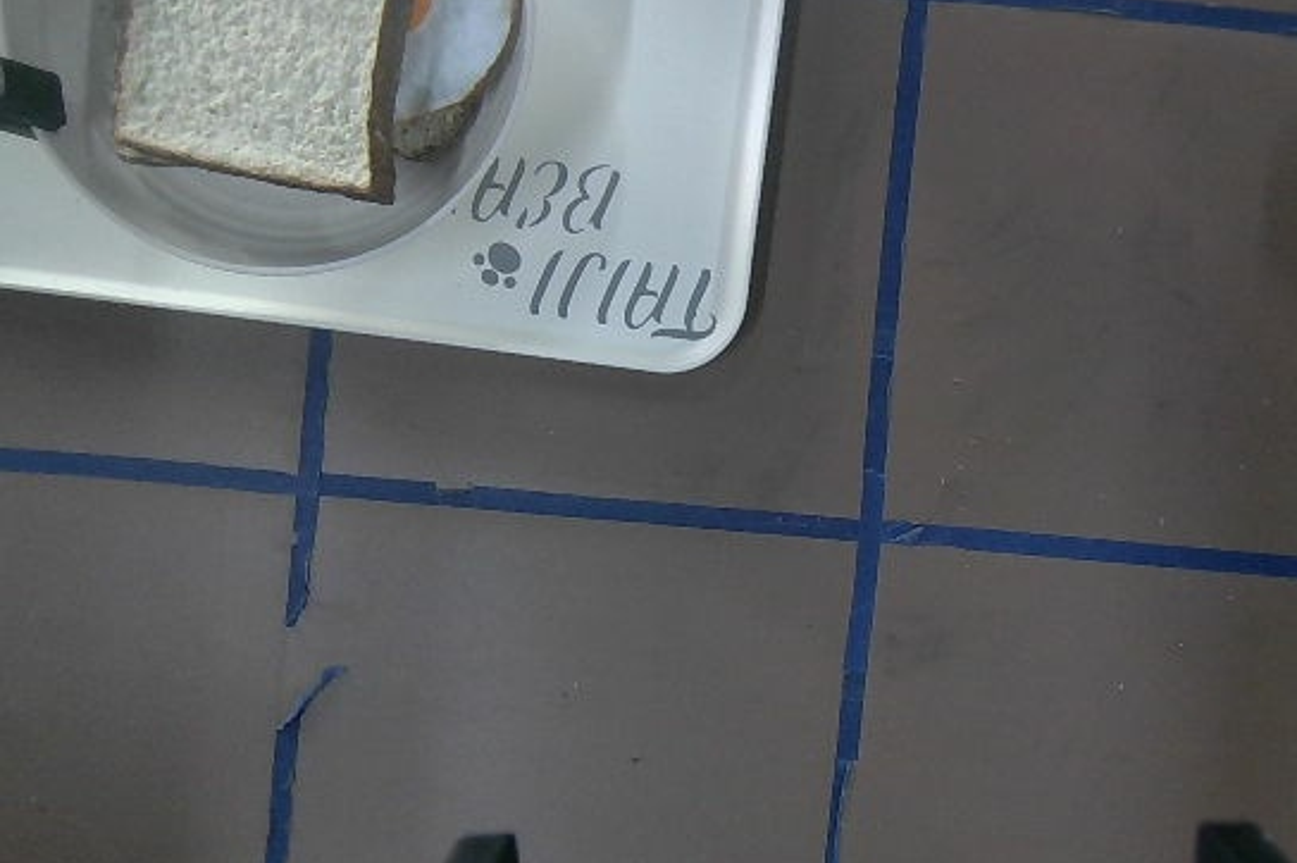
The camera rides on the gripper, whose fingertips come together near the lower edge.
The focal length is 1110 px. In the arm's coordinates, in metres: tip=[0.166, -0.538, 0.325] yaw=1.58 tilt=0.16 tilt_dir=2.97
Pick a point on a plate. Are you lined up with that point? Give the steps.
Plate: at (234, 225)
Going straight down, the gripper lands at: (778, 616)
Gap right in the picture ≈ -0.227 m
Gap up in the picture ≈ 0.172 m
Picture right, in the arm's axes = (cos(yaw), sin(yaw)) = (cos(1.58), sin(1.58)) = (-0.009, 1.000)
Picture up, in the arm's axes = (-sin(yaw), cos(yaw)) = (-1.000, -0.009)
Move = gap right × picture right + gap up × picture up = -0.227 × (-0.009, 1.000) + 0.172 × (-1.000, -0.009) = (-0.170, -0.229) m
Goal = tip + move = (0.166, -0.538) + (-0.170, -0.229) = (-0.004, -0.767) m
Length of the move = √((-0.170)² + (-0.229)²) = 0.285 m
Lined up (within 0.02 m)? 0.285 ≥ 0.02, so no
